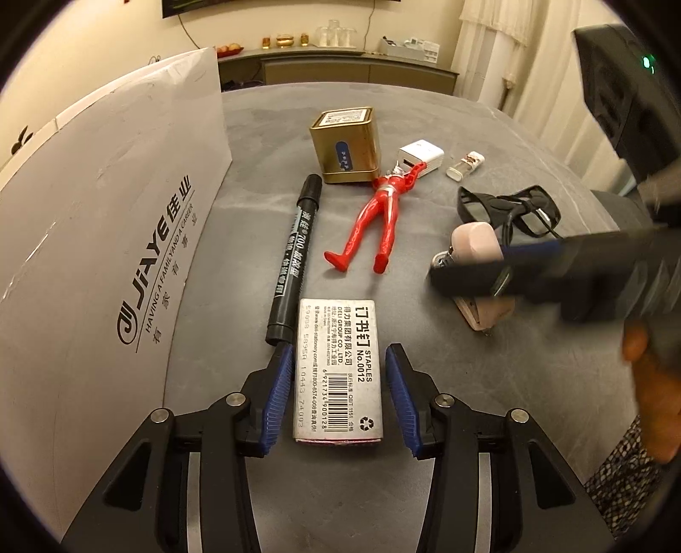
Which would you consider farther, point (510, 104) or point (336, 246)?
point (510, 104)

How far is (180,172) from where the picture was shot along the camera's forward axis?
124mm

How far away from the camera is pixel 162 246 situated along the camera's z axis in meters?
0.11

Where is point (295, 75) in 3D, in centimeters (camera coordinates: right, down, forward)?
(-21.9, -109.4, 106.1)

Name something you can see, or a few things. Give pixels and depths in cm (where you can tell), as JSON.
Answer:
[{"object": "marker", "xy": [294, 255], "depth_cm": 15.2}, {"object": "staple box", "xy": [339, 370], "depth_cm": 11.1}, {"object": "worktop", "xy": [424, 110], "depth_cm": 35.9}, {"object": "tin", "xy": [346, 144], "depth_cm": 17.6}, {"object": "container", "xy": [106, 204]}]

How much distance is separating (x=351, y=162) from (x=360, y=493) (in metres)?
0.21

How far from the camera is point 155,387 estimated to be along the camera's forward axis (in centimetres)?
9.9

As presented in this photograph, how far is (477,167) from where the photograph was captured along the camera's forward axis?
0.838 ft

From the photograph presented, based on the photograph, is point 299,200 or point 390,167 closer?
point 299,200

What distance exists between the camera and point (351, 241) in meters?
0.17

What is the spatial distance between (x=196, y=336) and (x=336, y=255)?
9.4 cm

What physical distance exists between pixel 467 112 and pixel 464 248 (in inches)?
18.49

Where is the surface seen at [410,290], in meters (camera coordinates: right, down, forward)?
(0.044, 0.005, 0.155)

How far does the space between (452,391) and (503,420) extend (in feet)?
0.19

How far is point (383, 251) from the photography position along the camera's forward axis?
0.502ft

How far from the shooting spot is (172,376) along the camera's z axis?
0.12 metres

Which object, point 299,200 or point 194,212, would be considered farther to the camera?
point 299,200

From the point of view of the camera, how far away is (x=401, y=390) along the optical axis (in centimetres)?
9.0
